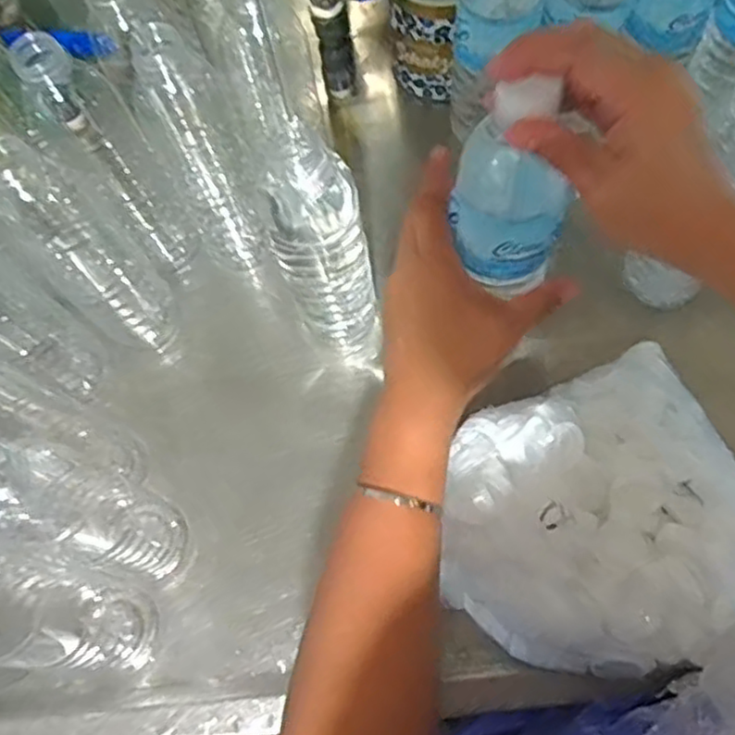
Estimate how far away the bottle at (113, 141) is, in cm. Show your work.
Edges: (25, 29), (186, 282)
True size ≈ 22.0 cm
Apparent size = √((186 - 25)² + (282 - 29)²) = 300 px
Focal length ≈ 690 px
Depth = focal length × true size / apparent size = 690 × 22.0 / 300 = 50.6 cm
